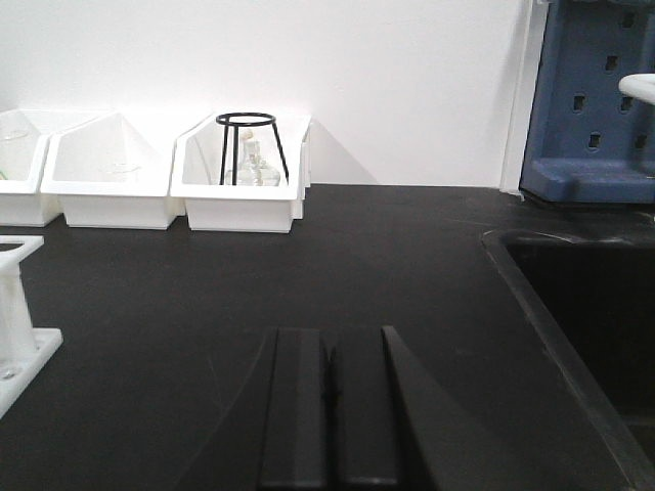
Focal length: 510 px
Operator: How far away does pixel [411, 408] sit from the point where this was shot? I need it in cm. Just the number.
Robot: 8.3
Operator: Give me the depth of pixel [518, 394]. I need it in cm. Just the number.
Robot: 37.7
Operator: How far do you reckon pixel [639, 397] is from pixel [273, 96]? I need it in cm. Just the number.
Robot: 67.0
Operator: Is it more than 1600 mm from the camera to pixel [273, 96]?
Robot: nope
